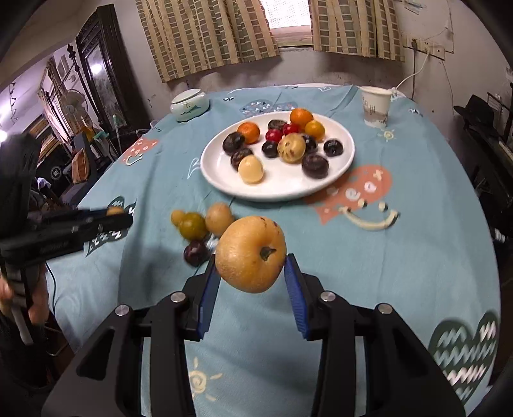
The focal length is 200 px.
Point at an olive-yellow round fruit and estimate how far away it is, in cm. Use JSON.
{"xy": [250, 170], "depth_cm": 27.5}
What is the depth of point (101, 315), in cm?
18.8
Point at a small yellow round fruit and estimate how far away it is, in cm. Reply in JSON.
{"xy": [177, 215], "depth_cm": 26.6}
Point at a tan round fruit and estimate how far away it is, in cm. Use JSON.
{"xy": [252, 248], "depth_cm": 10.1}
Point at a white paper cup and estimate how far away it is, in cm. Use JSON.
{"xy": [376, 99], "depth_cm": 29.1}
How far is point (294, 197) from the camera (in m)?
0.24
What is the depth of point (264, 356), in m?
0.14
